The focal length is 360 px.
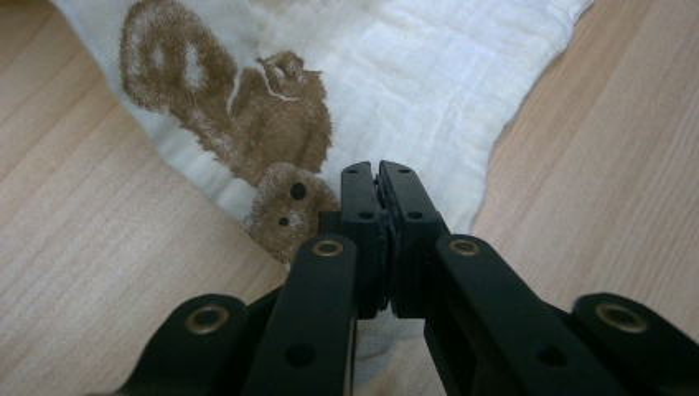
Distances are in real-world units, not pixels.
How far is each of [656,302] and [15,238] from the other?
19.4cm

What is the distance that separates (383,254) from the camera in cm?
8.3

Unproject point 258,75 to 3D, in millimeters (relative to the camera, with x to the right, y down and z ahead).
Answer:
(-30, -40, 117)

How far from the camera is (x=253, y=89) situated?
11.5 centimetres

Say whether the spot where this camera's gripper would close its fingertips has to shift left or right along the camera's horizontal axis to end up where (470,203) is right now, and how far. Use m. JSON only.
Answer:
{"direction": "right", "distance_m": 0.030}

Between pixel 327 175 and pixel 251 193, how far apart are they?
0.072 feet

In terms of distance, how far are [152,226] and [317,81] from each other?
6.9cm

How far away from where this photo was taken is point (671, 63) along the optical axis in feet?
0.471

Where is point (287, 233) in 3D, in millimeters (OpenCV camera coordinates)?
(-16, 9, 95)

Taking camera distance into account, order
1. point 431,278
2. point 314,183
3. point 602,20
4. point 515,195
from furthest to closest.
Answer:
point 602,20 > point 515,195 > point 314,183 > point 431,278

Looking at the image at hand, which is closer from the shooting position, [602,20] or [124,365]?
[124,365]

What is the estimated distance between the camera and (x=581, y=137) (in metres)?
0.129

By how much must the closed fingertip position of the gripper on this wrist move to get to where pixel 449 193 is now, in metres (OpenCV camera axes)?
(0.023, -0.009, 0.003)

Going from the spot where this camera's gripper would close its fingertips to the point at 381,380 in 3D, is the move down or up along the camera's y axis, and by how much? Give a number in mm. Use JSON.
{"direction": "down", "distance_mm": 43}

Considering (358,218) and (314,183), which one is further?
(314,183)

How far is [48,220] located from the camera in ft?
0.327

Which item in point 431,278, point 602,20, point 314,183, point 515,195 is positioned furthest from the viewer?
point 602,20

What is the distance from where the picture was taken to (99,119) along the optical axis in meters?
0.109

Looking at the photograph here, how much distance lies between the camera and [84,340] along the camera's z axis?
0.093m

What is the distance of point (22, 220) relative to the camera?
9.9 centimetres

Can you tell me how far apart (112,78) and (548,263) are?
150 mm

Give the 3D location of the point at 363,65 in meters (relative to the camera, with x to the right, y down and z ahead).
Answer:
(0.005, -0.046, 0.125)

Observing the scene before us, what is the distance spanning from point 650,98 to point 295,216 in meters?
0.144

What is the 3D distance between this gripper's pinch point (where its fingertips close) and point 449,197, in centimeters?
2.4

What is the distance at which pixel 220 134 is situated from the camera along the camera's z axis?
10.3 centimetres

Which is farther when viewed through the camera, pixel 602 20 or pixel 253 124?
pixel 602 20

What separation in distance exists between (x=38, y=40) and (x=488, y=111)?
15.0cm
